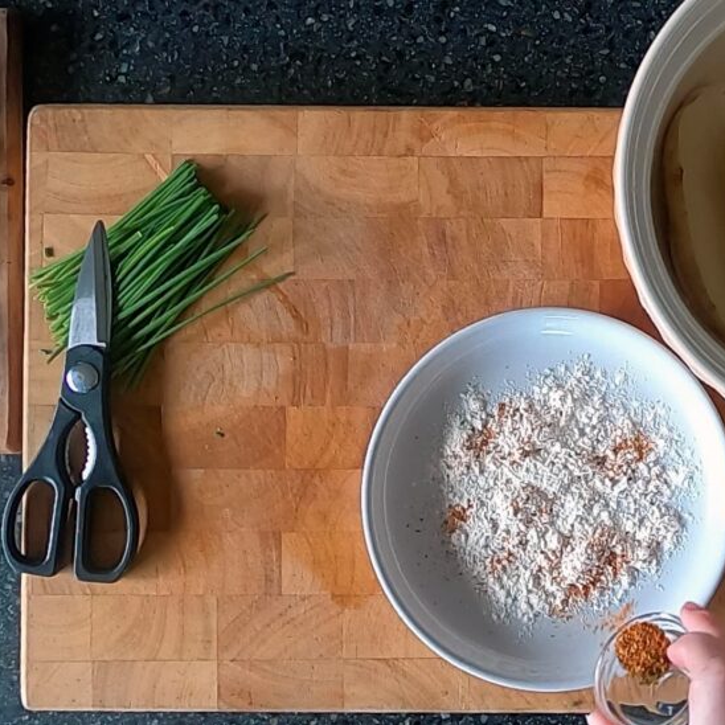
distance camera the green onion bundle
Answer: That's 0.901 metres.
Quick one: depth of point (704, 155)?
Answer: Roughly 0.801 metres from the viewpoint.
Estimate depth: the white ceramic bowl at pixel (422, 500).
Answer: It's roughly 0.916 metres from the lens.
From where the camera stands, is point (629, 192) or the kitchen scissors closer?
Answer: Going with point (629, 192).
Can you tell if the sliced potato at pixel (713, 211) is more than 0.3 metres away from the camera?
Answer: Yes.
